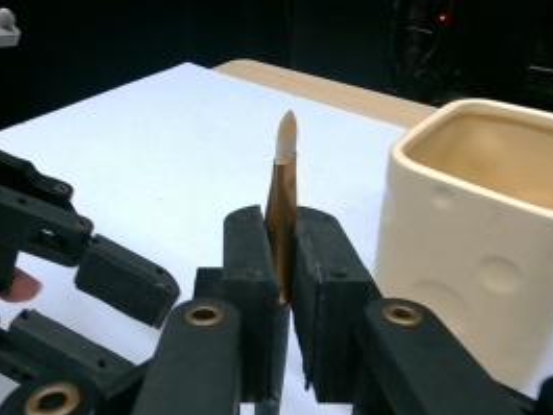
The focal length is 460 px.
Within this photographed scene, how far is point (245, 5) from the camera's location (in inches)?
61.69

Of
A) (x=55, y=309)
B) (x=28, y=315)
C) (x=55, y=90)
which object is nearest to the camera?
(x=28, y=315)

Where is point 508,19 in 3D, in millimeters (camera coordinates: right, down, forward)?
(842, -687, 1742)

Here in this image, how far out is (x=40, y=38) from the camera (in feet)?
3.571

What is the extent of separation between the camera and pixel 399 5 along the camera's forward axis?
5.722ft

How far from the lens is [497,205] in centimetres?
16.9

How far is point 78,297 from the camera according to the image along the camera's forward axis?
28.1 cm

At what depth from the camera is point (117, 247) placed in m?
0.173

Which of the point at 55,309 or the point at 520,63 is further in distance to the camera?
the point at 520,63

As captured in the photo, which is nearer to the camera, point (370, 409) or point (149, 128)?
point (370, 409)

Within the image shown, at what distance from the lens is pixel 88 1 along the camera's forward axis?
1.159 meters

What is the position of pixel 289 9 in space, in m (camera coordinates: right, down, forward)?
(0.041, -0.704, 1.631)

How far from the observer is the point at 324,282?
2.95 inches

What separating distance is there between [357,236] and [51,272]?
214 millimetres

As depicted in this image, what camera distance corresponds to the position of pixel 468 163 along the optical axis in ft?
0.826

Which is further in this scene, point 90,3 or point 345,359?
point 90,3

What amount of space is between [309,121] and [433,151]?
0.248m

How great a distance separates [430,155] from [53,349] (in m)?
0.192

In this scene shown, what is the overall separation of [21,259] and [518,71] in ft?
6.355

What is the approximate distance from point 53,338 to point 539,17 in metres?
1.968

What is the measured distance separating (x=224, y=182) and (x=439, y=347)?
1.087 feet

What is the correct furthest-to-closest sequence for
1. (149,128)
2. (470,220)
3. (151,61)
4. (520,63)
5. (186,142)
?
1. (520,63)
2. (151,61)
3. (149,128)
4. (186,142)
5. (470,220)

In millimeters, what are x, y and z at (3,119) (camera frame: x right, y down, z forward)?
(-686, -221, 1082)
